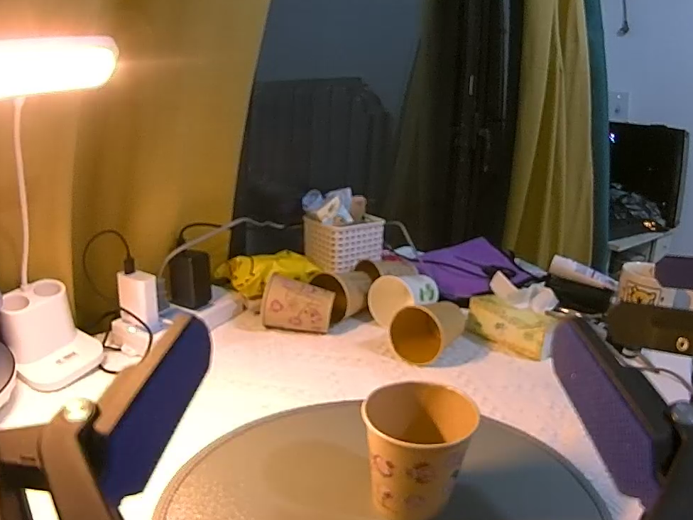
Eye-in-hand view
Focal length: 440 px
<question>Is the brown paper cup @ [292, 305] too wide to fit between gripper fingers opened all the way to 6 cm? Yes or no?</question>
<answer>yes</answer>
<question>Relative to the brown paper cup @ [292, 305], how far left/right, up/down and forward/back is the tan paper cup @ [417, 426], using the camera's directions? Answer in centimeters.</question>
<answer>right by 13.1; down by 3.3; back by 23.7</answer>
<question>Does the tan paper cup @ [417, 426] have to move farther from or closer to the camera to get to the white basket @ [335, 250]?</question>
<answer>farther</answer>
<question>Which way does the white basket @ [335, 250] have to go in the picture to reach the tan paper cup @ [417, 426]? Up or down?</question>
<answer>down</answer>
